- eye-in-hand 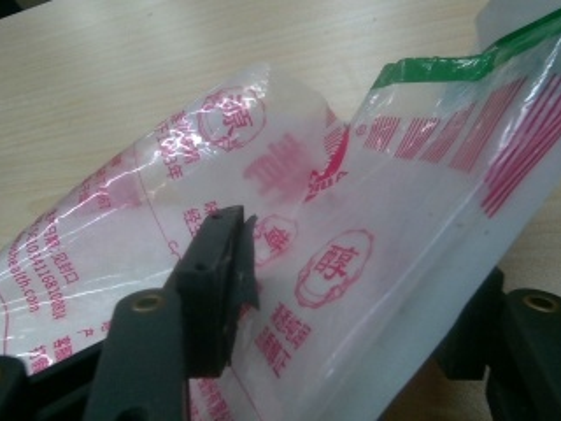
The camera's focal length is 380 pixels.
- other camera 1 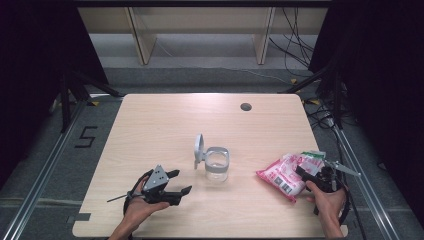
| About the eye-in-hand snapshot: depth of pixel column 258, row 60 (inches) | 9.5 |
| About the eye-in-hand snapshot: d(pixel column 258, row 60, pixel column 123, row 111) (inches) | 4.1 |
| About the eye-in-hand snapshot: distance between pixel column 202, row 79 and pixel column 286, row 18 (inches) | 2.8 |
